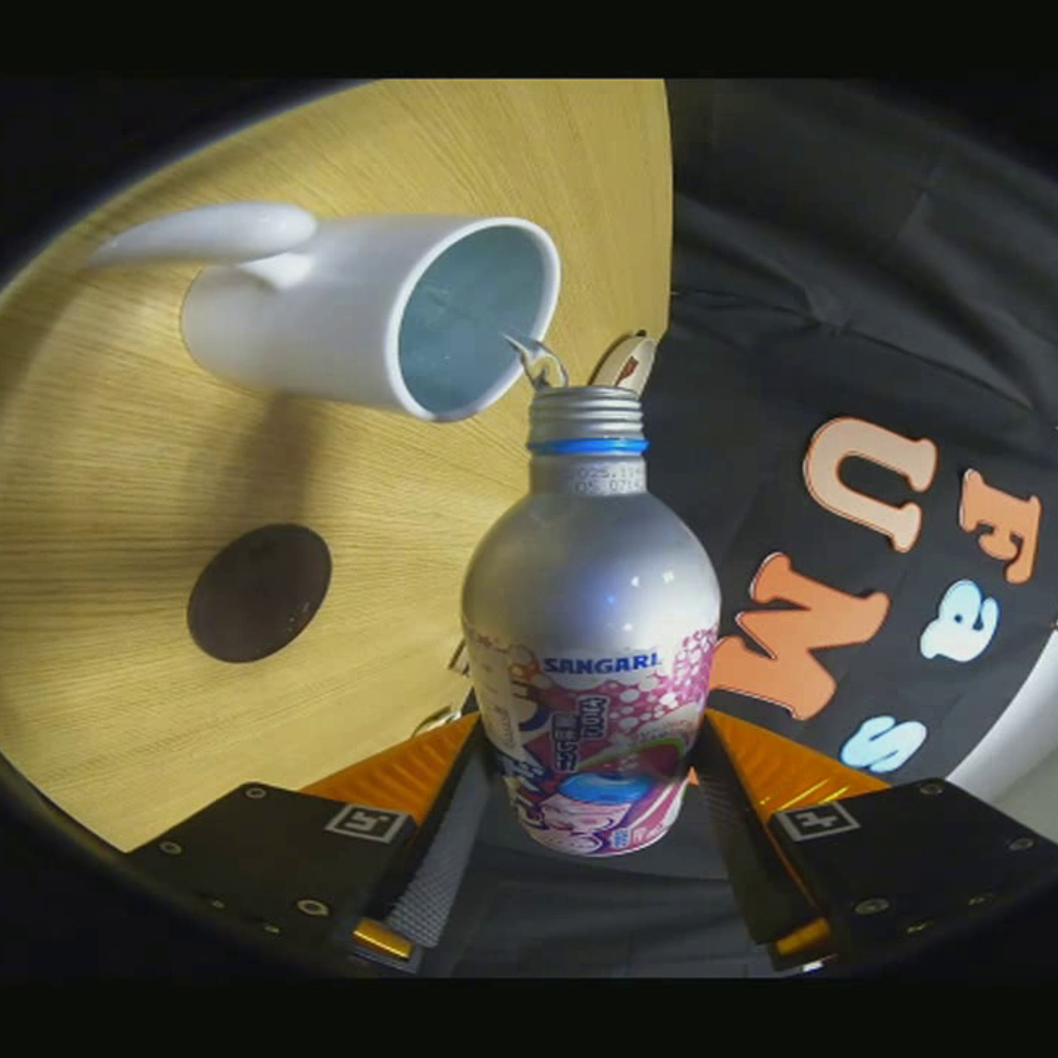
Find the distance between the silver bottle and the camera. Tell me briefly. The distance between the lens and the silver bottle is 10.0 centimetres.
Does the silver bottle fit in 4.7 centimetres of space side to side? Yes or no? no
